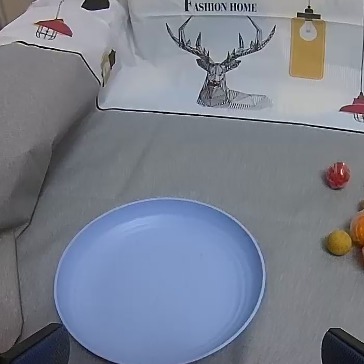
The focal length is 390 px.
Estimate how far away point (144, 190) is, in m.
0.479
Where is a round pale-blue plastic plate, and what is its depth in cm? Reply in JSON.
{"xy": [75, 275], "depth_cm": 37.8}
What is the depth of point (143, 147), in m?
0.543
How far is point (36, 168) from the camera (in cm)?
43.6
